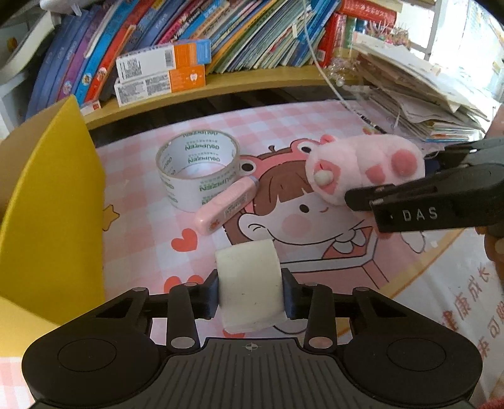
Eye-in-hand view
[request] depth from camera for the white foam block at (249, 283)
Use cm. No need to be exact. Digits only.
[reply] 13
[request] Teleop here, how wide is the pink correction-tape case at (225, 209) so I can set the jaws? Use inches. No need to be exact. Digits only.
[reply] 1
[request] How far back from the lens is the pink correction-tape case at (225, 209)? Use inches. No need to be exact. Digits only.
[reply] 8
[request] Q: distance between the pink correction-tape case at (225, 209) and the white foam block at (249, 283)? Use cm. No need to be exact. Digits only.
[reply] 9
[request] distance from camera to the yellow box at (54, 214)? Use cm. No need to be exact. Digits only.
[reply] 12
